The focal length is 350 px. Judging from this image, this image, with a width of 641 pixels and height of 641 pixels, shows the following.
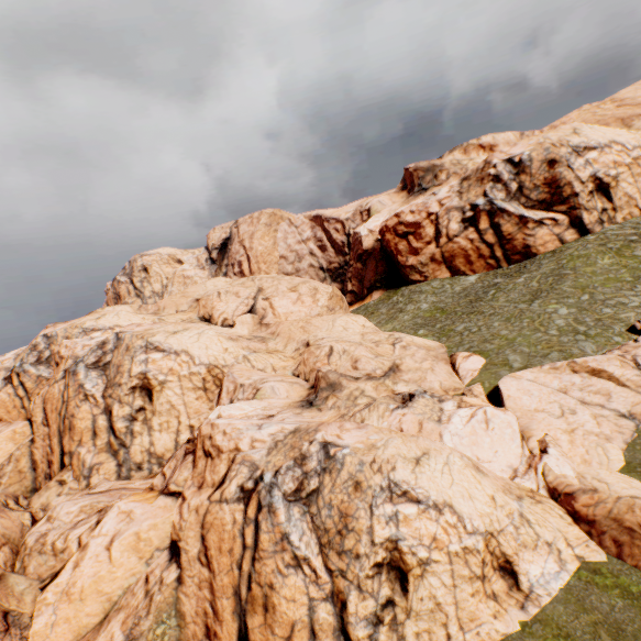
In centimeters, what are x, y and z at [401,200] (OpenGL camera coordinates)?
(1632, 2388, -7044)

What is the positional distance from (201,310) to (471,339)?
1439 inches

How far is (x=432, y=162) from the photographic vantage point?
6739cm

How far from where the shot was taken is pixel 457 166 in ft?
202

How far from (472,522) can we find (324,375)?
15654mm

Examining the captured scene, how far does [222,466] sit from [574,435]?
740 inches

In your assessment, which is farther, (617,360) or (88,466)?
(88,466)

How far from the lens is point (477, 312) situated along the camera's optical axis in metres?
36.4

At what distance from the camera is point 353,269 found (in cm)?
6491

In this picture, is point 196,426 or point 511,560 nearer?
point 511,560

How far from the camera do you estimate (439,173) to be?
6363 cm

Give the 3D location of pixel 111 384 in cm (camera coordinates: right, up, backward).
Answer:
(-1879, -577, -3200)

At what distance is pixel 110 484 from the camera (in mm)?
27859

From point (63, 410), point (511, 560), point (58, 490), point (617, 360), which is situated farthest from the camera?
point (63, 410)

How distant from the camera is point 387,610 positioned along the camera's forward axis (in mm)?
12176

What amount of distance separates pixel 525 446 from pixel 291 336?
26.8 meters

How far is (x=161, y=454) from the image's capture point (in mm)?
30360

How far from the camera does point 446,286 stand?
155ft

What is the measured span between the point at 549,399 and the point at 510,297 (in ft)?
58.3

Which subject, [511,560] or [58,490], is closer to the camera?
[511,560]

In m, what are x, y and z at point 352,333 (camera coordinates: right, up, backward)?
(3.43, -1.43, -37.29)

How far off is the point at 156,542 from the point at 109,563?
2.28m

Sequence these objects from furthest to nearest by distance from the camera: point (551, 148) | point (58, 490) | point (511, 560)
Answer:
point (551, 148), point (58, 490), point (511, 560)
